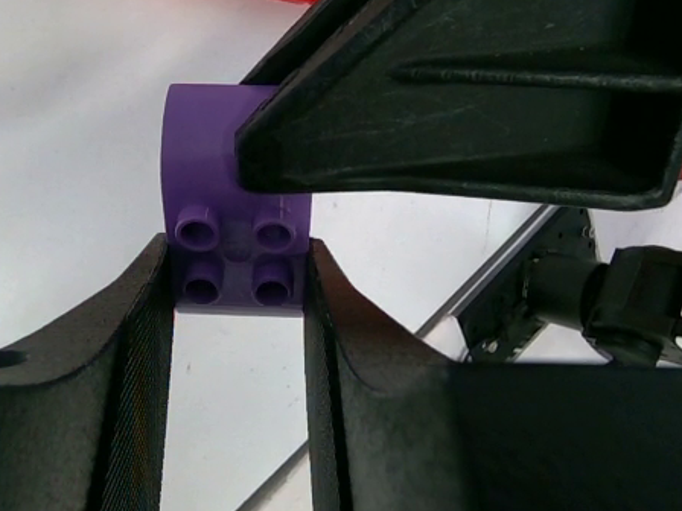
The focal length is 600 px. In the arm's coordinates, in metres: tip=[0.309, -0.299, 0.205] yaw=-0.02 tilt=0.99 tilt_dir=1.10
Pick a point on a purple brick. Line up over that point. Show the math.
Purple brick: pixel (203, 172)
Going straight down, the gripper lands at: (243, 246)
Gap right in the image ≈ -0.019 m
Gap up in the image ≈ 0.019 m
Image right, in the arm's axes = (cos(yaw), sin(yaw)) = (cos(-0.02), sin(-0.02)) = (1.000, -0.020)
Image up, in the arm's axes = (-sin(yaw), cos(yaw)) = (0.020, 1.000)
Move = gap right × image right + gap up × image up = -0.019 × (1.000, -0.020) + 0.019 × (0.020, 1.000) = (-0.019, 0.019) m
Target = tip + move = (0.309, -0.299) + (-0.019, 0.019) = (0.290, -0.280) m
Length of the move = √((-0.019)² + 0.019²) = 0.027 m
Already lined up (within 0.02 m)? 0.027 ≥ 0.02, so no
